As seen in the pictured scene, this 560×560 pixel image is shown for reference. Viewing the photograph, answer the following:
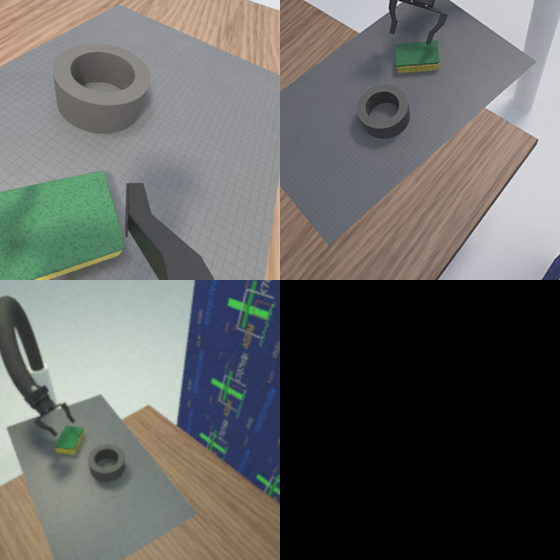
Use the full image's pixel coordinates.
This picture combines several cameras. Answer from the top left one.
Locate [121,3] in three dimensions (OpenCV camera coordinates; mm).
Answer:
(-43, -307, 486)

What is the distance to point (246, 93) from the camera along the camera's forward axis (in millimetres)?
370

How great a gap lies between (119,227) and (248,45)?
0.481 m

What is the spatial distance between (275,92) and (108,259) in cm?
37.8

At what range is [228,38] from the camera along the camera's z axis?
48.3cm

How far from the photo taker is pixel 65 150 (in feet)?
0.768

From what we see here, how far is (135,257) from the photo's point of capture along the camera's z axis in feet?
0.616

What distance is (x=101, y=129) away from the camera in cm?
25.2

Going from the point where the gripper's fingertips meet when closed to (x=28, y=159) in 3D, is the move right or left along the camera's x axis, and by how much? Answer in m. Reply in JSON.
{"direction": "left", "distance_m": 0.069}

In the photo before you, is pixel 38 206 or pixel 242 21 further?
pixel 242 21

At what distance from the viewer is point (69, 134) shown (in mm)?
248

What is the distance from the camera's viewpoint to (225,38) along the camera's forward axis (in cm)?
48.0

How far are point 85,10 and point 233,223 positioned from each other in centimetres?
45.2

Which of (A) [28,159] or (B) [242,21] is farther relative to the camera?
(B) [242,21]

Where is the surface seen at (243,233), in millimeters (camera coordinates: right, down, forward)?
(101, 92, 223)

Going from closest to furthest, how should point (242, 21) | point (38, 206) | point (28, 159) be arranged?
point (38, 206) → point (28, 159) → point (242, 21)

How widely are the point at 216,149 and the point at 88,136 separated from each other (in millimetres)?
160

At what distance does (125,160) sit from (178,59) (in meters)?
0.239

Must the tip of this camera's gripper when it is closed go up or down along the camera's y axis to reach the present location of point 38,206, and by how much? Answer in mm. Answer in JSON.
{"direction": "down", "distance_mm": 22}

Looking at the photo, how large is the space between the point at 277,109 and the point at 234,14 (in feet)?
1.132

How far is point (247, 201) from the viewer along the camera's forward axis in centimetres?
24.6

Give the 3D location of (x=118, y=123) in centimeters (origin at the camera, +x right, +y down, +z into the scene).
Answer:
(-2.5, -1.9, 25.3)

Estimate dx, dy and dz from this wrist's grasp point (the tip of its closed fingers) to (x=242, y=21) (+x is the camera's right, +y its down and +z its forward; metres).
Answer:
(0.298, -0.323, 0.432)

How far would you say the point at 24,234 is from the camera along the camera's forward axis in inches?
5.92

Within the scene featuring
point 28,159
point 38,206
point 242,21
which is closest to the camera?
point 38,206
